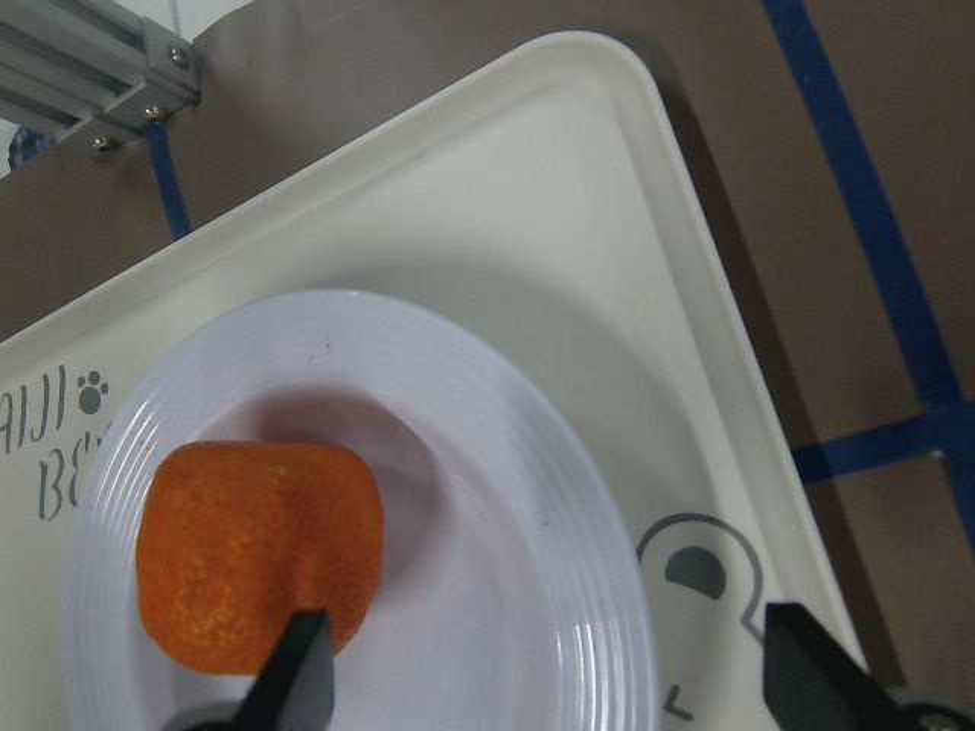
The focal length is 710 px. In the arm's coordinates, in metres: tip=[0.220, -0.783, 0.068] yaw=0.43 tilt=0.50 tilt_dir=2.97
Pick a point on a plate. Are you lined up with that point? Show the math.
Plate: pixel (509, 620)
Where the gripper would land: (593, 594)
Offset right in the image ≈ -0.034 m
Offset up in the image ≈ -0.013 m
Image right, in the arm's axes = (cos(yaw), sin(yaw)) = (cos(0.43), sin(0.43)) = (0.909, 0.417)
Image up, in the arm's axes = (-sin(yaw), cos(yaw)) = (-0.417, 0.909)
Move = offset right × image right + offset up × image up = -0.034 × (0.909, 0.417) + (-0.013) × (-0.417, 0.909) = (-0.025, -0.026) m
Goal = tip + move = (0.220, -0.783) + (-0.025, -0.026) = (0.195, -0.809) m
Length of the move = √((-0.025)² + (-0.026)²) = 0.036 m
Lined up (within 0.02 m)? 0.036 ≥ 0.02, so no
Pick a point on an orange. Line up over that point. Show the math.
Orange: pixel (259, 532)
Where the gripper would land: (593, 594)
Offset right in the image ≈ -0.077 m
Offset up in the image ≈ 0.019 m
Image right, in the arm's axes = (cos(yaw), sin(yaw)) = (cos(0.43), sin(0.43)) = (0.909, 0.417)
Image up, in the arm's axes = (-sin(yaw), cos(yaw)) = (-0.417, 0.909)
Move = offset right × image right + offset up × image up = -0.077 × (0.909, 0.417) + 0.019 × (-0.417, 0.909) = (-0.078, -0.015) m
Goal = tip + move = (0.220, -0.783) + (-0.078, -0.015) = (0.142, -0.798) m
Length of the move = √((-0.078)² + (-0.015)²) = 0.079 m
Lined up before the move (within 0.02 m)? 0.079 ≥ 0.02, so no
